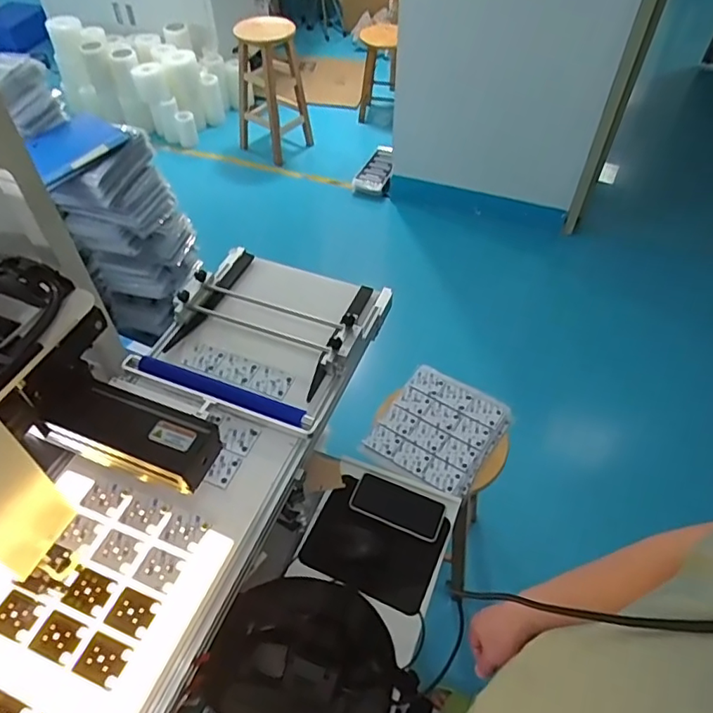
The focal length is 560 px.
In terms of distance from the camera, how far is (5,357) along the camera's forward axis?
2.405 feet

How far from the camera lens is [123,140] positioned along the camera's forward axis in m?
1.701

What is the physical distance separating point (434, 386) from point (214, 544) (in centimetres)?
61.5

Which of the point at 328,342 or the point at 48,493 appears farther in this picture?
the point at 328,342

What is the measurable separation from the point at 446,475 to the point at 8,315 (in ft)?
2.912

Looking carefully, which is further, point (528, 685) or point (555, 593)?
point (555, 593)

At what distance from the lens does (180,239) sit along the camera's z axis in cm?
193.5

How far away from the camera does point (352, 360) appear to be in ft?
3.343

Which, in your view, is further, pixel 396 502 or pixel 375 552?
pixel 396 502

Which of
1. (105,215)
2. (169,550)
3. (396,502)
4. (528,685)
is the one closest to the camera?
(528,685)

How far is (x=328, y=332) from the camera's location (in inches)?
40.43

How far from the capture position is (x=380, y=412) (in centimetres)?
121.1

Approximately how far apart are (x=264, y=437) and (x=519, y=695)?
599 mm

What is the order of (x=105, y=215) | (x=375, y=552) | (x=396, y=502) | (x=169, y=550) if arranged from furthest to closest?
(x=105, y=215)
(x=396, y=502)
(x=375, y=552)
(x=169, y=550)

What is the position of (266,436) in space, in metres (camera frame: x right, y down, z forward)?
(-0.149, 0.132, 0.919)

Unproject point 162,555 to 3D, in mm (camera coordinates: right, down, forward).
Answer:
(-278, 285, 795)

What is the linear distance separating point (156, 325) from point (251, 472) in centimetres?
142.2

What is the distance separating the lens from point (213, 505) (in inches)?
33.34

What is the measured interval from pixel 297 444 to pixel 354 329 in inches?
9.36

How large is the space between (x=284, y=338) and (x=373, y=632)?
51.8 cm

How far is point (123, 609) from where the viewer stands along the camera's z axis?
0.750 metres

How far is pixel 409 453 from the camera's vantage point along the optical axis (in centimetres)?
114.9

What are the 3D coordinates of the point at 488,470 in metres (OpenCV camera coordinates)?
(0.260, 0.224, 1.097)
